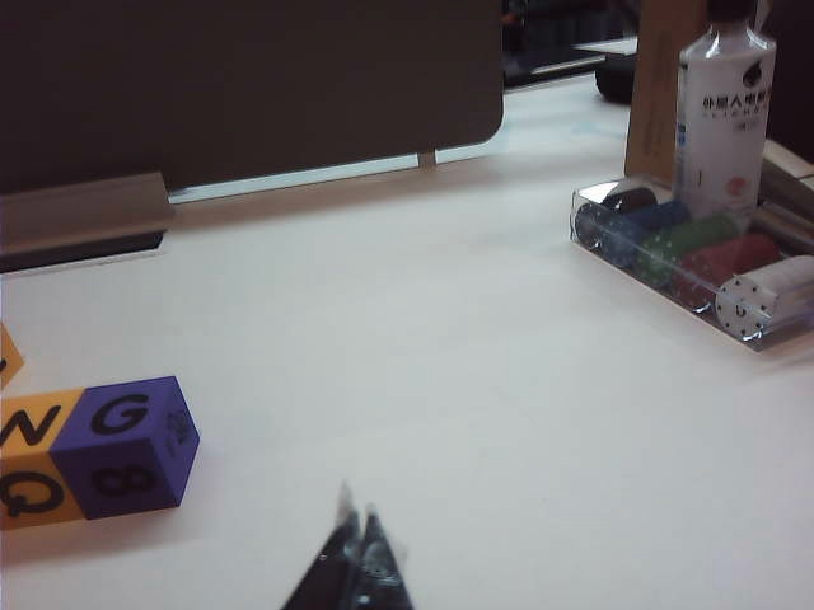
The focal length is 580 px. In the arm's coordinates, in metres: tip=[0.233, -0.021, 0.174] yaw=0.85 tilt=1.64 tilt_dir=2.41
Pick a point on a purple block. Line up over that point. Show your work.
Purple block: at (122, 451)
Spot straight below the gripper: below the image
Error right in the image ≈ -0.153 m
Error up in the image ≈ 0.151 m
Image right, in the arm's axes = (cos(yaw), sin(yaw)) = (cos(0.85), sin(0.85)) = (0.660, 0.751)
Image up, in the arm's axes = (-sin(yaw), cos(yaw)) = (-0.751, 0.660)
Move = error right * image right + error up * image up = -0.153 * (0.660, 0.751) + 0.151 * (-0.751, 0.660) = (-0.214, -0.015) m
New position = tip + move = (0.233, -0.021) + (-0.214, -0.015) = (0.019, -0.036) m
Distance to move = sqrt((-0.214)^2 + (-0.015)^2) = 0.215 m
Already lined up (within 0.02 m)? 0.215 >= 0.02, so no
